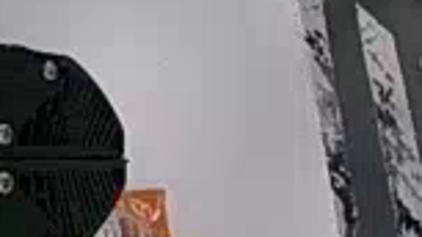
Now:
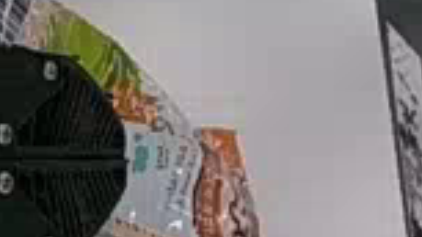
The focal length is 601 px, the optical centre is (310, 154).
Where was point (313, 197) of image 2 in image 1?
[220, 208]
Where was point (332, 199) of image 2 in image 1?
[245, 208]
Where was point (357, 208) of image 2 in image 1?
[276, 212]
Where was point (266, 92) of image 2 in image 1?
[158, 105]
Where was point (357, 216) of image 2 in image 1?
[277, 221]
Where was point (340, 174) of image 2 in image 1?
[255, 180]
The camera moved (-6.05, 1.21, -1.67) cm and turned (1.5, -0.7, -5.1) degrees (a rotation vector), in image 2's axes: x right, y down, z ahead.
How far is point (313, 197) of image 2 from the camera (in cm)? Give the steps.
Match in image 1: (220, 208)
Lens distortion: small
Without the rotation = (220, 208) rotated by (-1.5, 0.7, 5.1) degrees = (222, 216)
Shift in x = 222 - 313 = -91 px
Pixels from centre = 222 - 310 = -88 px
Depth = (focal length * move right - pixels from centre * move ahead) / shift = (601 * (-6.05) - (-88) * (-1.67)) / (-91) = (-3636.05 - 146.96) / (-91) = -3783.01 / (-91) = 41.6 cm
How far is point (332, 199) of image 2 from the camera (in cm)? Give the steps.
Match in image 1: (245, 208)
Lens distortion: small
Without the rotation = (245, 208) rotated by (-1.5, 0.7, 5.1) degrees = (247, 218)
Shift in x = 247 - 332 = -85 px
Pixels from centre = 247 - 310 = -63 px
Depth = (focal length * move right - pixels from centre * move ahead) / shift = (601 * (-6.05) - (-63) * (-1.67)) / (-85) = (-3636.05 - 105.21) / (-85) = -3741.26 / (-85) = 44.0 cm
